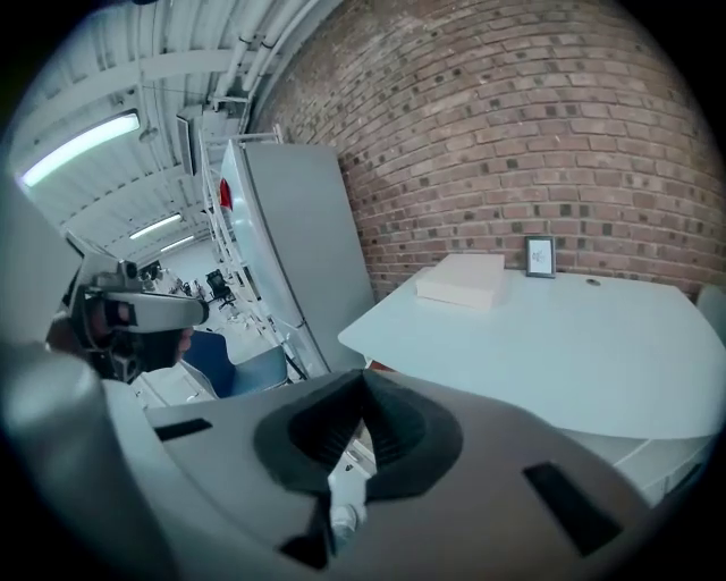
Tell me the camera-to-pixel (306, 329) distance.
Pixel (306, 329) sits about 77.6 cm away.
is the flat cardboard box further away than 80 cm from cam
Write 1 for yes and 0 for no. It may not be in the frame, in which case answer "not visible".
0
